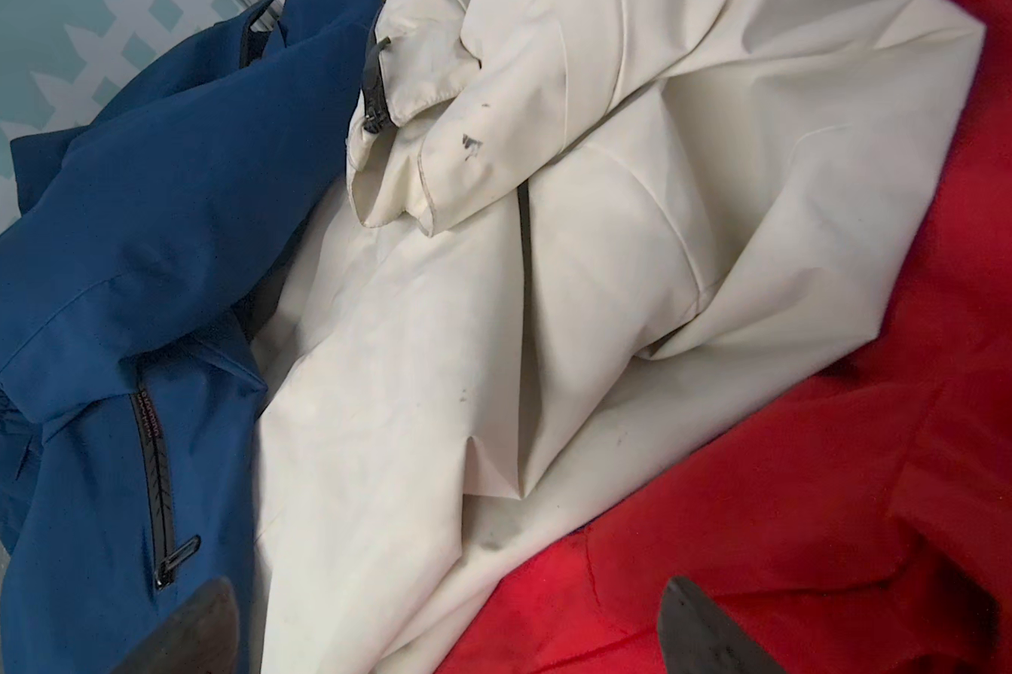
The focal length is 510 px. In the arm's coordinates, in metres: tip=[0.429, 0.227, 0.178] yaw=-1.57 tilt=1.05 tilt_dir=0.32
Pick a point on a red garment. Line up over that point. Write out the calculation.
Red garment: pixel (930, 526)
Going straight down, the gripper lands at: (575, 625)
Gap right in the image ≈ 0.087 m
Gap up in the image ≈ 0.017 m
Image right, in the arm's axes = (cos(yaw), sin(yaw)) = (cos(-1.57), sin(-1.57)) = (0.001, -1.000)
Image up, in the arm's axes = (-sin(yaw), cos(yaw)) = (1.000, 0.001)
Move = gap right * image right + gap up * image up = 0.087 * (0.001, -1.000) + 0.017 * (1.000, 0.001) = (0.017, -0.087) m
Goal = tip + move = (0.429, 0.227) + (0.017, -0.087) = (0.446, 0.140) m
Distance to move = sqrt(0.017^2 + (-0.087)^2) = 0.089 m
Lined up already (within 0.02 m)? 0.089 >= 0.02, so no
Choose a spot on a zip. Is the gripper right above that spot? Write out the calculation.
Zip: pixel (166, 554)
Going straight down, the gripper lands at: (575, 625)
Gap right in the image ≈ -0.232 m
Gap up in the image ≈ 0.032 m
Image right, in the arm's axes = (cos(yaw), sin(yaw)) = (cos(-1.57), sin(-1.57)) = (0.001, -1.000)
Image up, in the arm's axes = (-sin(yaw), cos(yaw)) = (1.000, 0.001)
Move = gap right * image right + gap up * image up = -0.232 * (0.001, -1.000) + 0.032 * (1.000, 0.001) = (0.032, 0.232) m
Goal = tip + move = (0.429, 0.227) + (0.032, 0.232) = (0.461, 0.459) m
Distance to move = sqrt(0.032^2 + 0.232^2) = 0.234 m
Lined up (within 0.02 m)? 0.234 >= 0.02, so no
